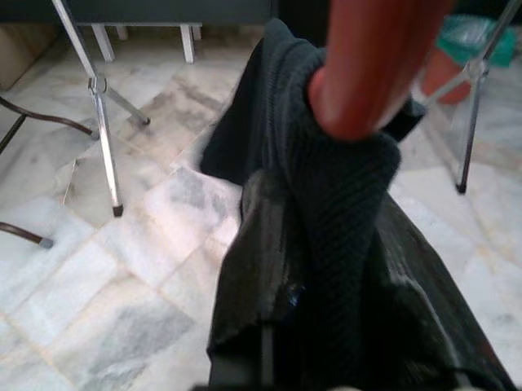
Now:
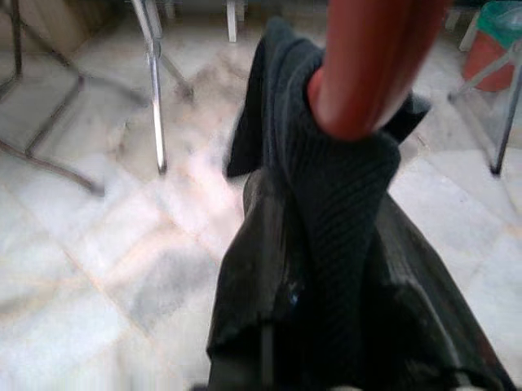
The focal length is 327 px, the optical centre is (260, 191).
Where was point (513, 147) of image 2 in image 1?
[476, 163]
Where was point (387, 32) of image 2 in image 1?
on the gripper
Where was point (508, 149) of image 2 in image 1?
[471, 164]
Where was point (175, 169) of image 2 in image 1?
[132, 210]
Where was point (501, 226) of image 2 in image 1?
[471, 247]
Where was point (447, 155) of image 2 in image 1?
[413, 175]
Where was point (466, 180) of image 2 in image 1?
[433, 200]
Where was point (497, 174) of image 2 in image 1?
[463, 192]
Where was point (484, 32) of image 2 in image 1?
[440, 48]
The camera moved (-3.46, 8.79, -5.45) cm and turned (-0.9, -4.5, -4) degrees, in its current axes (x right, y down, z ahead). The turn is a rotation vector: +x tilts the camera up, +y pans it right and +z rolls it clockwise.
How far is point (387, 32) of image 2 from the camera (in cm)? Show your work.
Same point in image 1: it moves with the camera, so can't triangulate
Estimated depth ≈ 6.9 cm
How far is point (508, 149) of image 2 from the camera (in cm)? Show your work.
Same point in image 1: (471, 164)
Lens distortion: small
Without the rotation = (471, 164) rotated by (0.9, 4.5, 4) degrees = (511, 174)
Parallax in y = 174 - 149 = 25 px
Pixels from centre = 174 - 191 = -17 px
Depth = (focal length * move down - pixels from centre * move ahead) / parallax = (327 * 8.79 - (-17) * (-5.45)) / 25 = (2874.33 - 92.65) / 25 = 2781.68 / 25 = 111.3 cm
